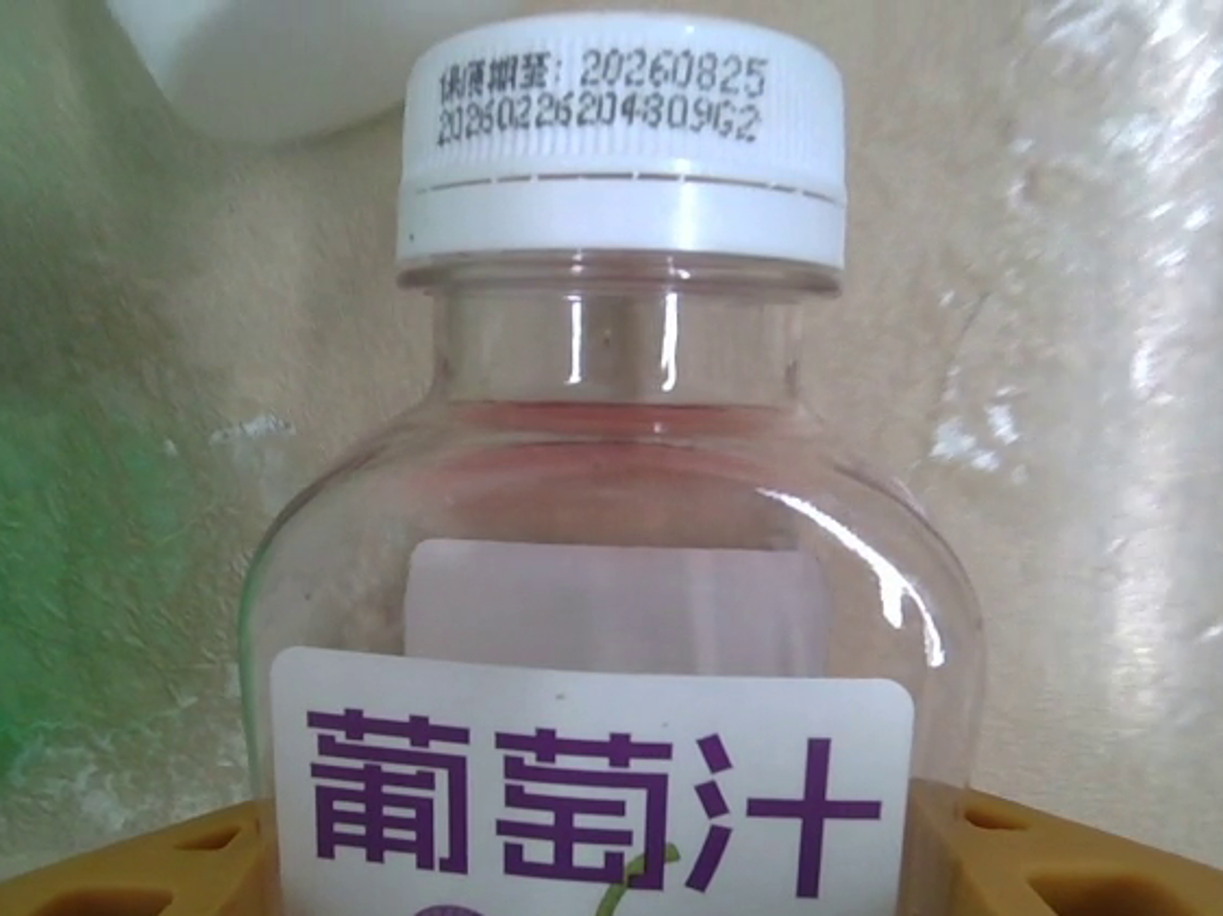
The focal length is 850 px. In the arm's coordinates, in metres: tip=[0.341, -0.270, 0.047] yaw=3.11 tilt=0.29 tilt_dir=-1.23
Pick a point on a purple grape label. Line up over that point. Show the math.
Purple grape label: pixel (534, 858)
Where the gripper would land: (588, 826)
Error right in the picture ≈ -0.001 m
Error up in the picture ≈ 0.013 m, ignoring height (the point only appears below the landing spot because of the viewpoint)
Picture right, in the arm's axes = (cos(yaw), sin(yaw)) = (cos(3.11), sin(3.11)) = (-1.000, 0.032)
Picture up, in the arm's axes = (-sin(yaw), cos(yaw)) = (-0.032, -1.000)
Move = error right × picture right + error up × picture up = -0.001 × (-1.000, 0.032) + 0.013 × (-0.032, -1.000) = (0.001, -0.013) m
Target = tip + move = (0.341, -0.270) + (0.001, -0.013) = (0.342, -0.283) m
Length of the move = √(0.001² + (-0.013)²) = 0.013 m
Lined up already (within 0.02 m)? 0.013 < 0.02, so yes
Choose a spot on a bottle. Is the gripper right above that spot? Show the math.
Bottle: pixel (606, 658)
Where the gripper would land: (588, 826)
Error right in the picture ≈ 0.003 m
Error up in the picture ≈ 0.029 m
Picture right, in the arm's axes = (cos(yaw), sin(yaw)) = (cos(3.11), sin(3.11)) = (-1.000, 0.032)
Picture up, in the arm's axes = (-sin(yaw), cos(yaw)) = (-0.032, -1.000)
Move = error right × picture right + error up × picture up = 0.003 × (-1.000, 0.032) + 0.029 × (-0.032, -1.000) = (-0.004, -0.029) m
Target = tip + move = (0.341, -0.270) + (-0.004, -0.029) = (0.337, -0.299) m
Length of the move = √((-0.004)² + (-0.029)²) = 0.029 m
Lined up (within 0.02 m)? 0.029 ≥ 0.02, so no
